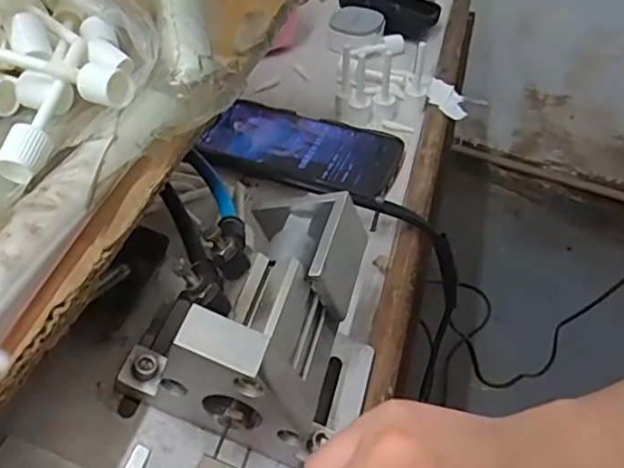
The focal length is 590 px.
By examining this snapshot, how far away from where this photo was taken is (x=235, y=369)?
0.24 meters

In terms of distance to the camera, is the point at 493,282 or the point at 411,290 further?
the point at 493,282

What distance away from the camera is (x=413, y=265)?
402 millimetres

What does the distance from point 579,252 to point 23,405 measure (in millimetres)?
1390

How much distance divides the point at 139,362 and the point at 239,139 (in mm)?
257

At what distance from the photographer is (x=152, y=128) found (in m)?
0.27

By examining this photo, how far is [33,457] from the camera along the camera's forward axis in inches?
9.78

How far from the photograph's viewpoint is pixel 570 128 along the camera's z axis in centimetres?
138.6

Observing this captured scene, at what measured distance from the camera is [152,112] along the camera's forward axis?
0.27m

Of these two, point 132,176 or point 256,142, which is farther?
point 256,142

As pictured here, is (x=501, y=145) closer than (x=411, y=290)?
No

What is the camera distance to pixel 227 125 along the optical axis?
1.661 ft

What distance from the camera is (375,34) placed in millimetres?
608

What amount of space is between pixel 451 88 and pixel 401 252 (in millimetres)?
211

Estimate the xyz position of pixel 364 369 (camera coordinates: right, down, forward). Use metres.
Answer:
(0.029, 0.076, 0.335)

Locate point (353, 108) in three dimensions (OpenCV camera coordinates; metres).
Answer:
(0.036, -0.110, 0.519)

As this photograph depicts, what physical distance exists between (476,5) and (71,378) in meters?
1.20

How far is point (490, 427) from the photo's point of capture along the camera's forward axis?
22.1 cm

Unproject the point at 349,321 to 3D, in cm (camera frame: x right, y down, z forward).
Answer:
(2.3, 5.6, 38.0)

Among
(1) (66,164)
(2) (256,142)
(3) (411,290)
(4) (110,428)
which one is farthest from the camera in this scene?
(2) (256,142)

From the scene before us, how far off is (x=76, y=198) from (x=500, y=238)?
1323 mm

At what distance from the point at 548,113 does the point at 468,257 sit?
1.238ft

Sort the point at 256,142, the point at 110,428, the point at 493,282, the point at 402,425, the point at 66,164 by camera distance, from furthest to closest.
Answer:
the point at 493,282 > the point at 256,142 > the point at 110,428 > the point at 66,164 > the point at 402,425
